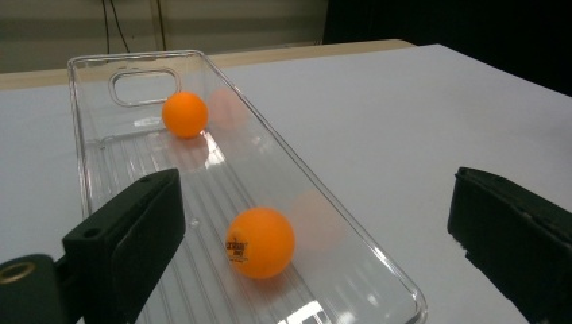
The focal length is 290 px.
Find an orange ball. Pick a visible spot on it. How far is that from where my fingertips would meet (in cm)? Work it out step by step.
Where the fingertips would meet: at (311, 181), depth ≈ 11.4 cm
Orange ball: at (261, 239), depth ≈ 15.3 cm
Forward = object depth - fingertip depth = 15.3 - 11.4 = 3.9 cm
Right of the fingertips ≈ -2.3 cm
Down from the fingertips ≈ 3.3 cm
Straight-line distance = √(forward² + right² + down²) = √(3.9² + (-2.3)² + 3.3²) = 5.6 cm
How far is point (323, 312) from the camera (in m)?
0.170
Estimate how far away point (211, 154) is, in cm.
26.3
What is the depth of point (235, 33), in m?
1.532
